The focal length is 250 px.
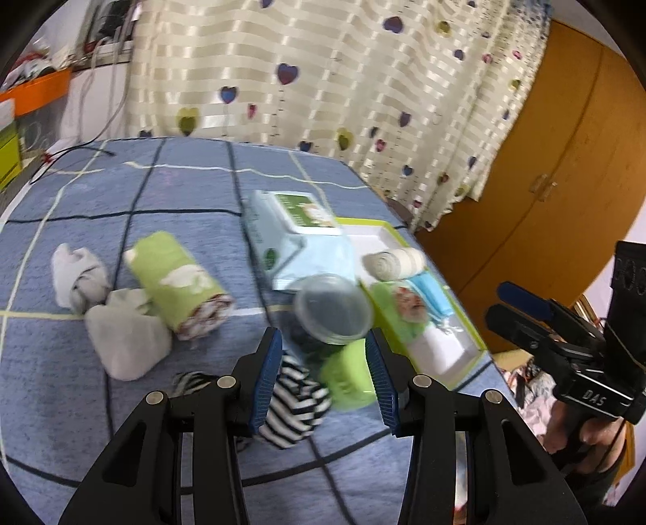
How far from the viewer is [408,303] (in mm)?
292

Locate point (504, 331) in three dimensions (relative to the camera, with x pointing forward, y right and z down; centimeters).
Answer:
(11.8, 11.1, 3.7)

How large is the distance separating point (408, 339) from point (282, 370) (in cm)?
16.4

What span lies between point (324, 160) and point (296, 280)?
1.626 feet

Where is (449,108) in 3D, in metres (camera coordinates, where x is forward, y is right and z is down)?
(0.676, 0.473, -0.596)

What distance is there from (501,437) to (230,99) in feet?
2.167

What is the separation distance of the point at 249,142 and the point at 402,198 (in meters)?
0.711

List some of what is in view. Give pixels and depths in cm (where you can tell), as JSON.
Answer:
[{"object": "clear-lidded jar", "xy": [333, 309]}, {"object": "rolled green towel", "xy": [182, 287], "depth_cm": 17.2}, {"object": "wooden wardrobe", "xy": [557, 182]}, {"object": "lime green cap", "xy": [349, 380], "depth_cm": 17.1}, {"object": "black-and-white striped sock", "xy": [295, 404], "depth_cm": 16.3}]

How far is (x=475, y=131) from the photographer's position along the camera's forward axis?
2.409 ft

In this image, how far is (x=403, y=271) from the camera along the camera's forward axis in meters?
0.331

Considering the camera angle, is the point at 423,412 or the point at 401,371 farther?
the point at 401,371

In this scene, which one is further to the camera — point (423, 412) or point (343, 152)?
point (343, 152)

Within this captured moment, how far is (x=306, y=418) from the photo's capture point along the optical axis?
0.163 meters

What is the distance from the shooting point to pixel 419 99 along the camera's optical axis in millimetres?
681

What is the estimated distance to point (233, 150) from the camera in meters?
0.487

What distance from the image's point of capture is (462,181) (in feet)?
2.862

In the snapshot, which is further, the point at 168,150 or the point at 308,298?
the point at 168,150

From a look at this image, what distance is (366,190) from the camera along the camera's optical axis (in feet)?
1.892
